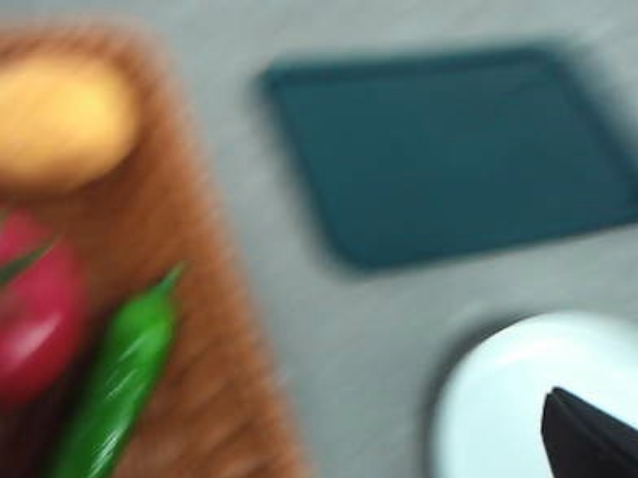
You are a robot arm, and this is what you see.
Question: Are the fingertips left or right of the green pepper from this viewpoint?
Answer: right

Question: Would the gripper's fingertips be past the green pepper after a 40 cm push forward?
Answer: yes

